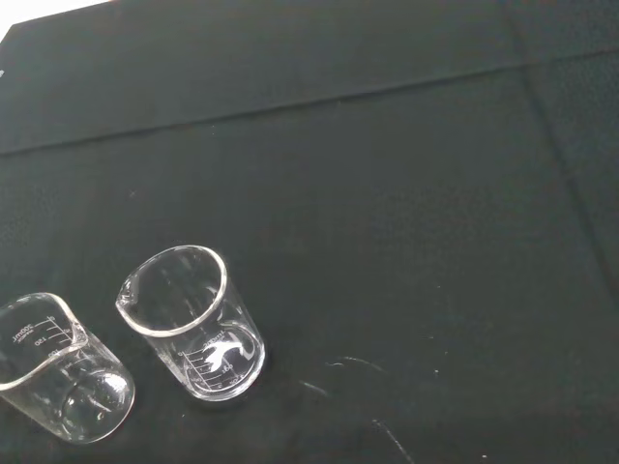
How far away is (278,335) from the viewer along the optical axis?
43.7 cm

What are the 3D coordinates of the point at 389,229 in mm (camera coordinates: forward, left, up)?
(479, -63, 3)

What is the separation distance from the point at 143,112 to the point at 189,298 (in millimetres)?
334

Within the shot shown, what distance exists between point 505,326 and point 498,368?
0.033 m

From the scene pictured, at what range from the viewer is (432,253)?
1.491 feet

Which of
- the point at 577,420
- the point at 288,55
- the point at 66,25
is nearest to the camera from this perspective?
the point at 577,420

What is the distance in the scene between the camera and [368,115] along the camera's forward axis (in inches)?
22.77

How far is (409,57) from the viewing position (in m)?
0.625

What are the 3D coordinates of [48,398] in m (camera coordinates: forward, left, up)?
(0.373, 0.164, -0.104)

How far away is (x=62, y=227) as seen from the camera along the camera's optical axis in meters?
0.570

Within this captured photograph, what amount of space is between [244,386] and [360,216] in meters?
0.171

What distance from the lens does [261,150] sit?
0.579m

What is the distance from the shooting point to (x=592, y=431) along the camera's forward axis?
348 mm

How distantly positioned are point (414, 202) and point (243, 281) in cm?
15.6

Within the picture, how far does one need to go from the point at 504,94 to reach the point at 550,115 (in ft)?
0.166

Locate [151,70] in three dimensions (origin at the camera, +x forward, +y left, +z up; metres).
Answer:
(0.723, 0.195, 0.199)

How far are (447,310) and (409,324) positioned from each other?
1.12 inches

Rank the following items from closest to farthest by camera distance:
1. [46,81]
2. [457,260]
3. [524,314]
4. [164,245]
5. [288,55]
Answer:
[524,314]
[457,260]
[164,245]
[288,55]
[46,81]

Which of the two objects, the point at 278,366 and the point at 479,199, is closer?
the point at 278,366

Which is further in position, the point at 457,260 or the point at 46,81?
the point at 46,81

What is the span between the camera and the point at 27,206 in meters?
0.603

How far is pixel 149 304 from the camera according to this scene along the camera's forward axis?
39.0 cm
